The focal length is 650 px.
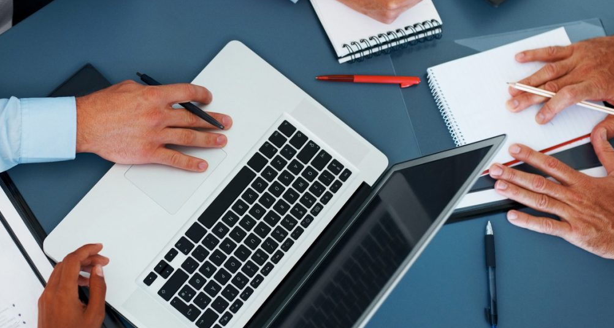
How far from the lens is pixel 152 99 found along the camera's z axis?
1.00m

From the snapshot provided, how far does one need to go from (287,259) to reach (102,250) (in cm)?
28

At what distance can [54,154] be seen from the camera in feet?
3.23

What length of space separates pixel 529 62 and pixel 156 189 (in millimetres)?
681

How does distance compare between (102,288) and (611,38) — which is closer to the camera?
(102,288)

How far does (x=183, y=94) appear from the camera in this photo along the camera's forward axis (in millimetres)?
1013

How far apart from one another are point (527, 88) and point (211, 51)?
54cm

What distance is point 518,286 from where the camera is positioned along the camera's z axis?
3.55 ft

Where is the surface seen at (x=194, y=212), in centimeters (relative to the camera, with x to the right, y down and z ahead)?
(-18, 7, 99)

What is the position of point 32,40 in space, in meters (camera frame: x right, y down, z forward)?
(-0.47, -0.21, 1.06)

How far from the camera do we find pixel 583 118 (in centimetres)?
115

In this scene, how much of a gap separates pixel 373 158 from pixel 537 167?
0.28 meters

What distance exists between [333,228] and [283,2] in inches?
16.5

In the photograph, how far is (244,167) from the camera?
1.02m

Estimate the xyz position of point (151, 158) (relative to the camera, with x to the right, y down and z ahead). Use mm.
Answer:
(-242, -8, 992)

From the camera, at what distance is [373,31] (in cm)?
114

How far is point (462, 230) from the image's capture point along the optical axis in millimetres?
1084

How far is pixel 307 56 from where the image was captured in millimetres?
1123

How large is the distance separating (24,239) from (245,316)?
360 millimetres

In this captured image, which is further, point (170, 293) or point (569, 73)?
point (569, 73)
